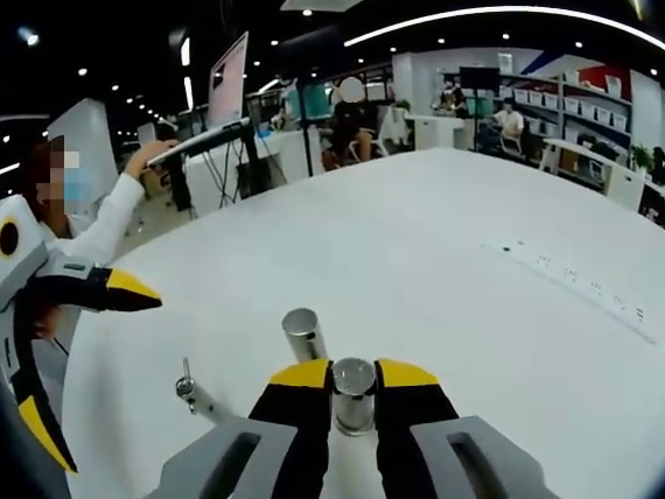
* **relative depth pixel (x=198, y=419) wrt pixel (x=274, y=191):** -41 centimetres.
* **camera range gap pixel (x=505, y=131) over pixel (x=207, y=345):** 265 centimetres.
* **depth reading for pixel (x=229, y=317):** 22 centimetres.
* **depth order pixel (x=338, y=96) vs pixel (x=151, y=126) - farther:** Pixel (x=151, y=126).
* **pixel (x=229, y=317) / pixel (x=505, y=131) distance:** 431 centimetres.
